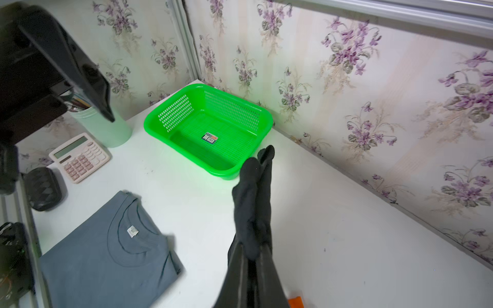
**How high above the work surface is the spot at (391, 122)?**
7.0 inches

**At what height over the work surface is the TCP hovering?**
14.2 inches

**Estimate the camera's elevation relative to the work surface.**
18.3 inches

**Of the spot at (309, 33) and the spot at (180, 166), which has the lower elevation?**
the spot at (180, 166)

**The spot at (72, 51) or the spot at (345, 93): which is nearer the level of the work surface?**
the spot at (345, 93)

